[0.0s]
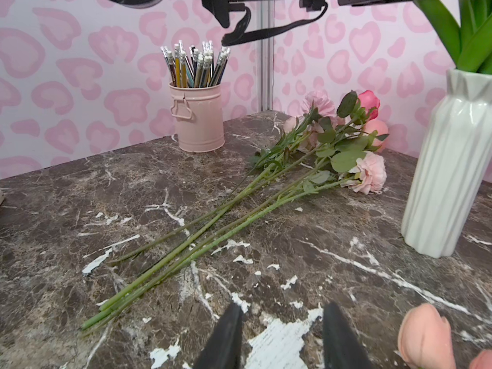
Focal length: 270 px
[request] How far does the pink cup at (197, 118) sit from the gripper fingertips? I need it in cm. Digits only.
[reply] 44.1
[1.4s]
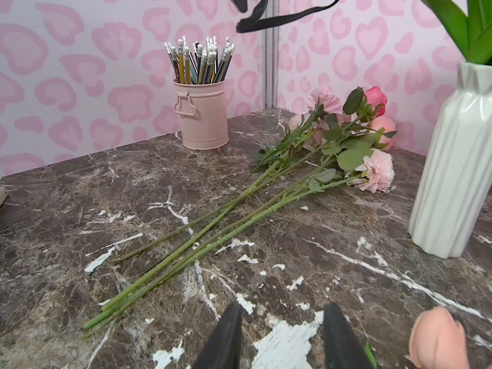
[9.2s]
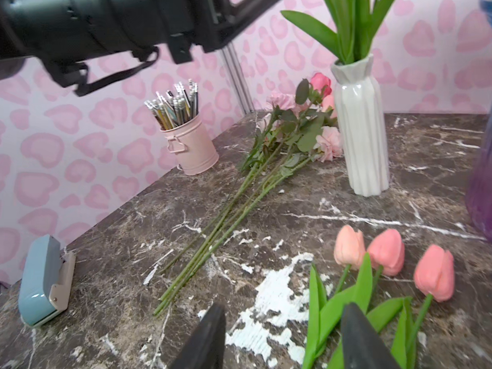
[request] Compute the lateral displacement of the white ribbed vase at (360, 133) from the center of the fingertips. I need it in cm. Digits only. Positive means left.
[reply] -10.1
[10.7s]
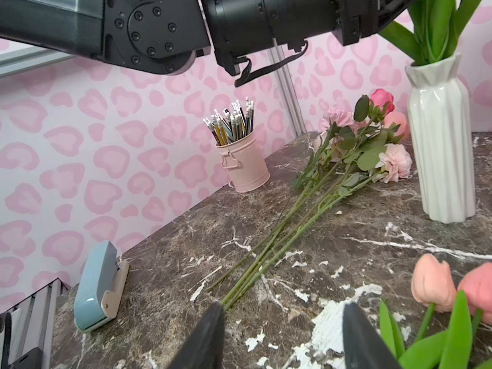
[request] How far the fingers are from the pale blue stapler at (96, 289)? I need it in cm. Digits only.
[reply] 41.5
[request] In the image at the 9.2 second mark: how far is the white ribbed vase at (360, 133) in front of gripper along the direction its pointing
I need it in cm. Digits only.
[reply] 26.5
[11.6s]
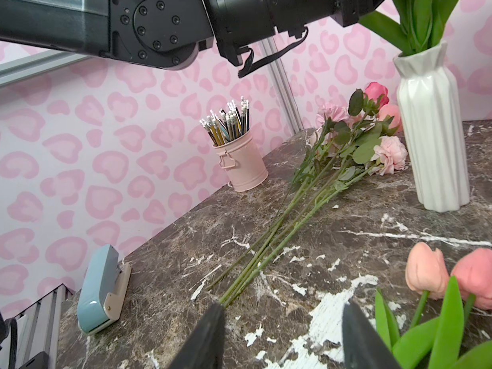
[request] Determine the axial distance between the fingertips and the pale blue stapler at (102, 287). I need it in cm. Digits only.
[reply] 22.1
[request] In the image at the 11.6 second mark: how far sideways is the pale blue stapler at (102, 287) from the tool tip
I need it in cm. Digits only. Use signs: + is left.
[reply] 27.4
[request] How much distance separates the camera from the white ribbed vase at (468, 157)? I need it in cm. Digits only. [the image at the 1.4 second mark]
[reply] 23.7
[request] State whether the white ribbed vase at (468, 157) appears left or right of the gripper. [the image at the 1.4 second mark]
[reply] right
